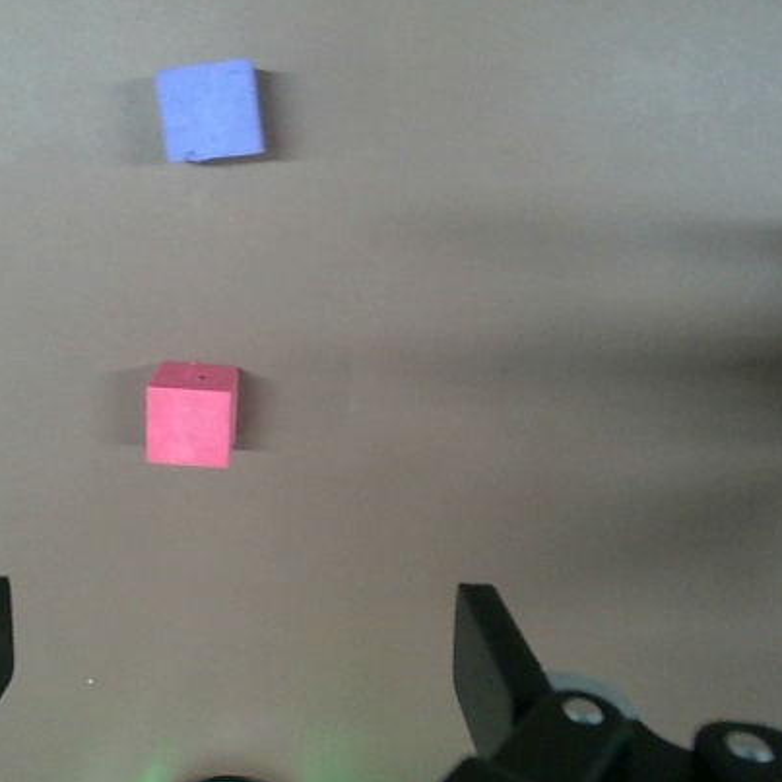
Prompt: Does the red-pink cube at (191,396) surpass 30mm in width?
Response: yes

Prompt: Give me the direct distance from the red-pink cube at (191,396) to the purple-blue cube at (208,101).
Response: 201mm

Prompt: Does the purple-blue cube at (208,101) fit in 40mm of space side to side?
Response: no

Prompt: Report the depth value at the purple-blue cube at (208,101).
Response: 483mm

